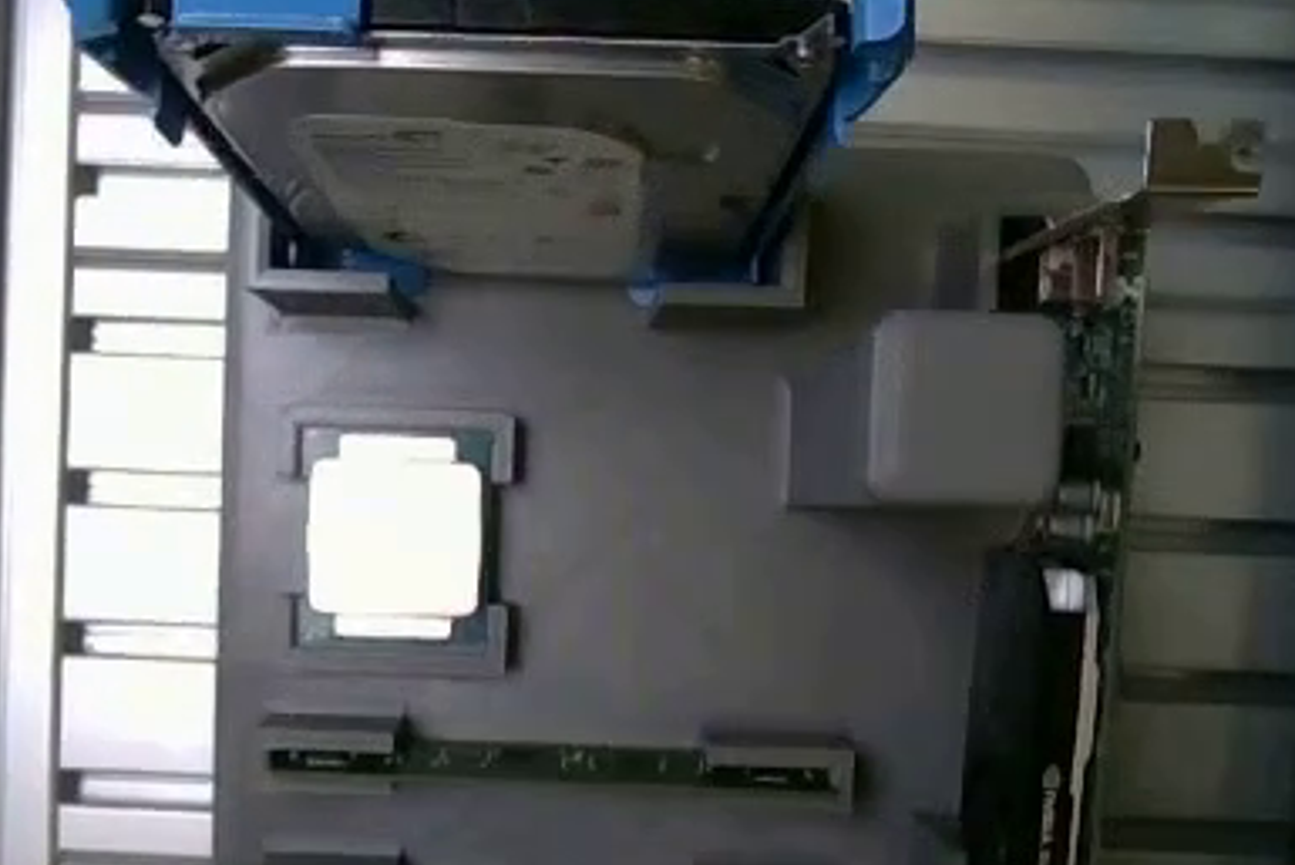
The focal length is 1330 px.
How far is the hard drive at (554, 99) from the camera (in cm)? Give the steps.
Actual span ≈ 11.3 cm
Opposite edges: (118, 76), (857, 115)
Apparent span = √((857 − 118)² + (115 − 76)²) = 740 px
Depth = focal length × actual span ÷ apparent span = 1330 × 11.3 ÷ 740 = 20.3 cm
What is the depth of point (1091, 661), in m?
0.261
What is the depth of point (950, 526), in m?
0.334
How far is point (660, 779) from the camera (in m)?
0.335
